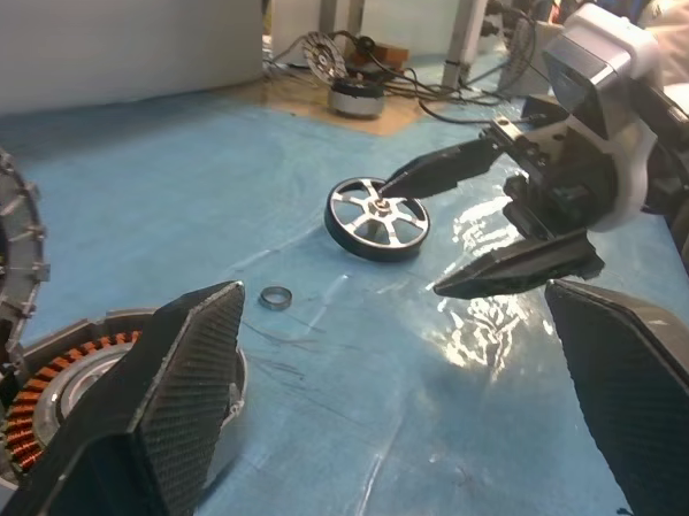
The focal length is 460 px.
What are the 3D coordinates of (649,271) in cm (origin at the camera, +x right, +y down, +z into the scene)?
(25.5, 1.2, 37.6)

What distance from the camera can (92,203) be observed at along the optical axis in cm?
36.2

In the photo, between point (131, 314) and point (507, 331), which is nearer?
point (131, 314)

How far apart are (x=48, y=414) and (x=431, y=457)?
6.04 inches

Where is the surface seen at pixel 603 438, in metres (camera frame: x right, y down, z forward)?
(0.046, 0.032, 0.079)

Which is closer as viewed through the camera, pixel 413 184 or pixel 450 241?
pixel 413 184

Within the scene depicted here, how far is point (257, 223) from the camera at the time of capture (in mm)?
367

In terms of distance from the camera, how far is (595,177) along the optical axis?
0.716 feet

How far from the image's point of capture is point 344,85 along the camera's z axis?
68.0 cm

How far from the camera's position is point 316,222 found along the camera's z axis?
380 mm

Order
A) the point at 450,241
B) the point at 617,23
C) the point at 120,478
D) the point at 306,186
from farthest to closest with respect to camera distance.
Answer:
the point at 306,186, the point at 450,241, the point at 617,23, the point at 120,478

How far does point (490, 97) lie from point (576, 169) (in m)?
0.787

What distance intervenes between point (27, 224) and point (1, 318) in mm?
36

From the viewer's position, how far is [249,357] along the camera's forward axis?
236mm

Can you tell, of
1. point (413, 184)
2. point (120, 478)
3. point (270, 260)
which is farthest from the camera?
point (270, 260)

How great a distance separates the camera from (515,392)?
0.794ft

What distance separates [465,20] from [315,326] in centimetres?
79.1

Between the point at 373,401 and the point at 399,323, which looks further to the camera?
the point at 399,323

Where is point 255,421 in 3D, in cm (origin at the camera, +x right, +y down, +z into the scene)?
(-3.9, 7.3, 20.2)

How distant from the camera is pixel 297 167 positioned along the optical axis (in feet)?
1.591

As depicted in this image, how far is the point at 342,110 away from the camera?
0.697 m

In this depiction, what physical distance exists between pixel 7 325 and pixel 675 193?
0.958 ft

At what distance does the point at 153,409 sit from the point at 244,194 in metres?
0.365
